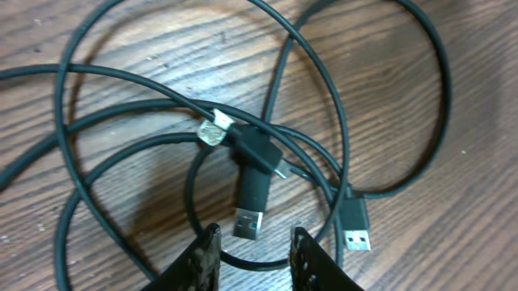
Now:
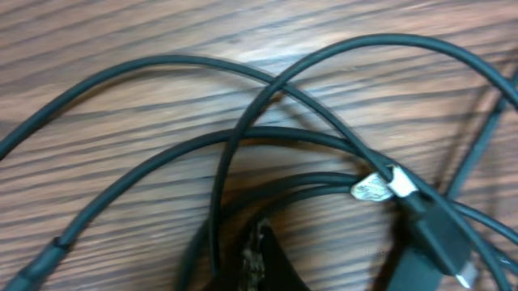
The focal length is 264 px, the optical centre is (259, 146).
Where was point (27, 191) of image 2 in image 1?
out of view
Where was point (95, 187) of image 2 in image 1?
out of view
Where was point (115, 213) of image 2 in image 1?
out of view
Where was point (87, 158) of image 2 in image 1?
out of view
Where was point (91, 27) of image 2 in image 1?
out of view
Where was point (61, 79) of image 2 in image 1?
out of view
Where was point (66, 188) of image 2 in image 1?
out of view
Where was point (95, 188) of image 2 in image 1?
out of view
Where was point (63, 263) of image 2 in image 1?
out of view
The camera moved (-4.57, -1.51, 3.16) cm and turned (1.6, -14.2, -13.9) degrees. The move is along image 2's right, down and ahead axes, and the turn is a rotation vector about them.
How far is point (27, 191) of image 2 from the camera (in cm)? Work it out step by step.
In image 1: out of view, so can't triangulate
Depth ≈ 9.8 cm
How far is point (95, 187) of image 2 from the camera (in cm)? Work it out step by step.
In image 1: out of view, so can't triangulate
Depth ≈ 9.8 cm
